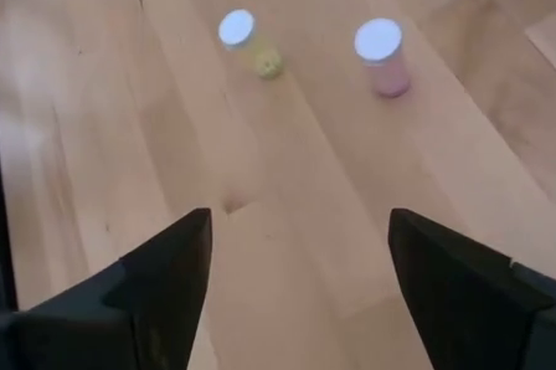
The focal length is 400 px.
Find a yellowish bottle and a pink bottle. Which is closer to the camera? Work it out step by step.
Yellowish bottle: pixel (238, 37), depth ≈ 26.7 cm
Pink bottle: pixel (380, 35), depth ≈ 22.7 cm
Depths: 22.7 < 26.7
Answer: pink bottle
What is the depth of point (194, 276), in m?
0.09
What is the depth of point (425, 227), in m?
0.09
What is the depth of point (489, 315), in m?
0.07
